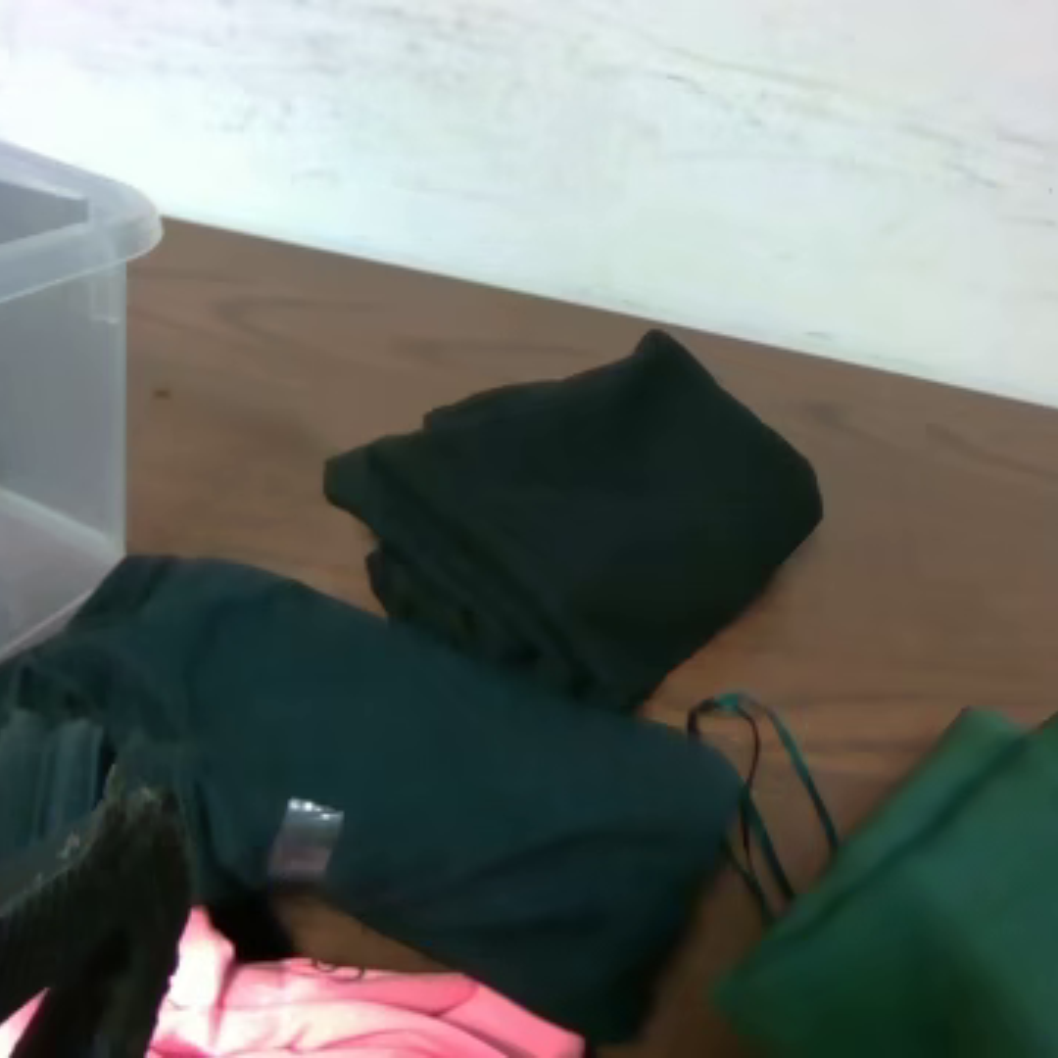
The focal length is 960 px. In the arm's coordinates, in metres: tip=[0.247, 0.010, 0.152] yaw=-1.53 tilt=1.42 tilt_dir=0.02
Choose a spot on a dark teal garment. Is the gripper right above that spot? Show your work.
Dark teal garment: pixel (533, 806)
Where the gripper would land: below the picture
Gap right in the picture: about -0.015 m
Gap up in the picture: about 0.104 m
Picture right, in the arm's axes = (cos(yaw), sin(yaw)) = (cos(-1.53), sin(-1.53)) = (0.041, -0.999)
Picture up, in the arm's axes = (-sin(yaw), cos(yaw)) = (0.999, 0.041)
Move = gap right * picture right + gap up * picture up = -0.015 * (0.041, -0.999) + 0.104 * (0.999, 0.041) = (0.103, 0.019) m
New position = tip + move = (0.247, 0.010) + (0.103, 0.019) = (0.350, 0.029) m
Length of the move = sqrt(0.103^2 + 0.019^2) = 0.105 m
Lined up (within 0.02 m)? 0.105 >= 0.02, so no
